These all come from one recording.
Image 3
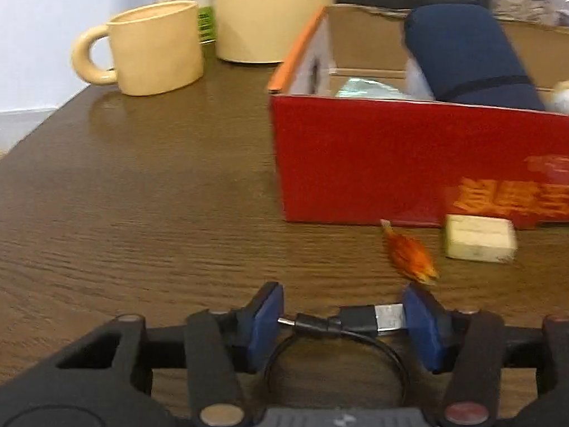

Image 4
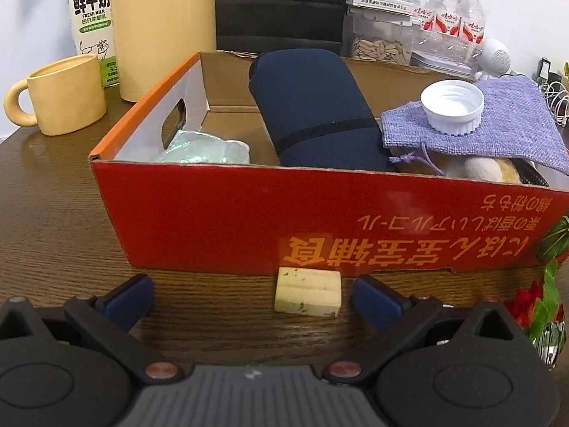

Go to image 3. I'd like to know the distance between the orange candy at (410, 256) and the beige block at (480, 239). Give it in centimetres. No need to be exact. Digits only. 4
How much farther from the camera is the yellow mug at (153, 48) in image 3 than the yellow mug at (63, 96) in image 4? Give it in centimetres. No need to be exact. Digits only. 5
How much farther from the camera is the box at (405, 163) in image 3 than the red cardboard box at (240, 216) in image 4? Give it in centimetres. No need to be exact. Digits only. 5
